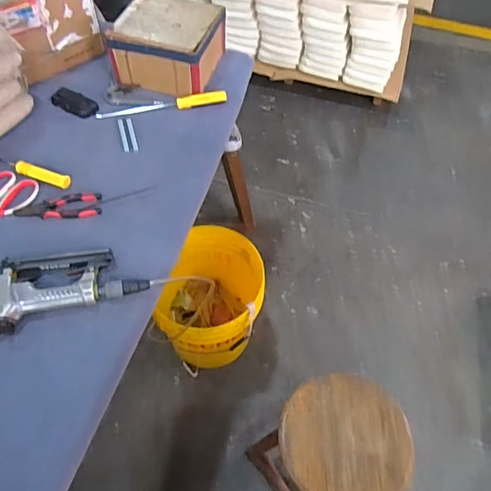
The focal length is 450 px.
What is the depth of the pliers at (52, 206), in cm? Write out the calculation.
Edge pixels: (15, 211), (101, 204)
Real span across the line of sight ≈ 16.5 cm
Apparent span = √((101 − 15)² + (211 − 204)²) = 86 px
Distance from the camera = focal length × real span ÷ apparent span = 450 × 16.5 ÷ 86 = 86.3 cm
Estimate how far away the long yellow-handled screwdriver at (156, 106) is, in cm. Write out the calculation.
Edge pixels: (95, 117), (227, 96)
Real span across the line of sight ≈ 30.5 cm
Apparent span = √((227 − 95)² + (117 − 96)²) = 134 px
Distance from the camera = focal length × real span ÷ apparent span = 450 × 30.5 ÷ 134 = 102.4 cm
